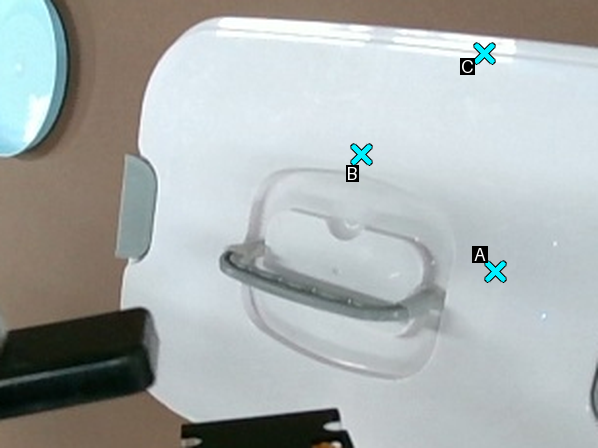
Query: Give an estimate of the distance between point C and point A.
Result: Approximately 3.8 inches.
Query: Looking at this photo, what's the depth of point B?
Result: Approximately 14.6 inches.
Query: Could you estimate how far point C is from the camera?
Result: Approximately 13.1 inches.
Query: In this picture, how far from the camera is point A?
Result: Approximately 13.0 inches.
